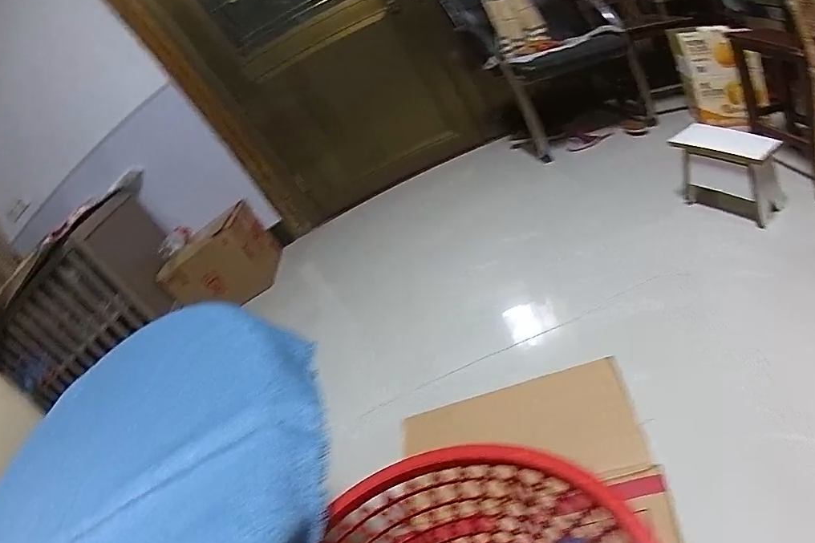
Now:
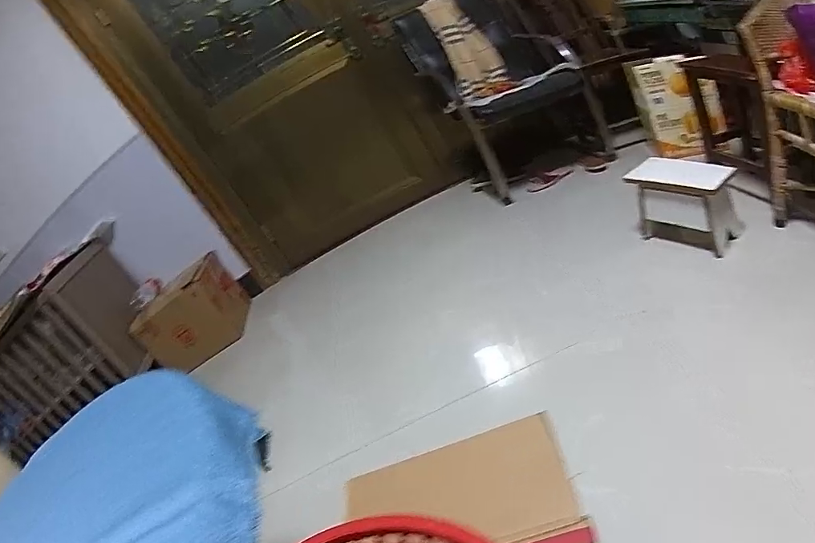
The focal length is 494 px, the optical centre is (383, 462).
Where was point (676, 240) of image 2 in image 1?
[719, 207]
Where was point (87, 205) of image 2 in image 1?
[113, 155]
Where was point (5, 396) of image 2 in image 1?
[28, 345]
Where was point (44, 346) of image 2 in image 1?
[69, 294]
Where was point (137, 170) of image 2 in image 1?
[166, 119]
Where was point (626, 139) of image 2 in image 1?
[667, 105]
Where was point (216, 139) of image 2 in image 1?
[248, 88]
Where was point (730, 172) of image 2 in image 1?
[775, 144]
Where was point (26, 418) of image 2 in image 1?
[50, 367]
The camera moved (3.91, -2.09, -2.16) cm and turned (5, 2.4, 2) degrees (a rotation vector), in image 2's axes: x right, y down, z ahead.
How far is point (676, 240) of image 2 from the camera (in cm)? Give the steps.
Same point in image 1: (719, 207)
Lens distortion: too large to triangulate
Estimated depth ≈ 120.3 cm
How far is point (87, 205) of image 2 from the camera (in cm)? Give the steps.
Same point in image 1: (113, 155)
Lens distortion: too large to triangulate
Estimated depth ≈ 200.3 cm
